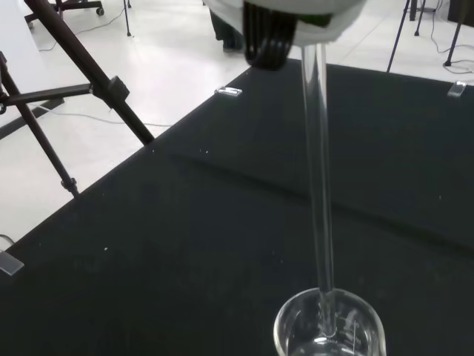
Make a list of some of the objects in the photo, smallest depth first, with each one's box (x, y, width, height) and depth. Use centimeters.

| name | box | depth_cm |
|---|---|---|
| clear glass beaker | [273, 289, 113, 67] | 31.1 |
| clear plastic clip | [0, 250, 24, 26] | 49.9 |
| black tripod | [0, 0, 154, 197] | 63.9 |
| clear plastic clip | [447, 82, 20, 16] | 68.6 |
| clear plastic clip | [215, 87, 27, 10] | 76.6 |

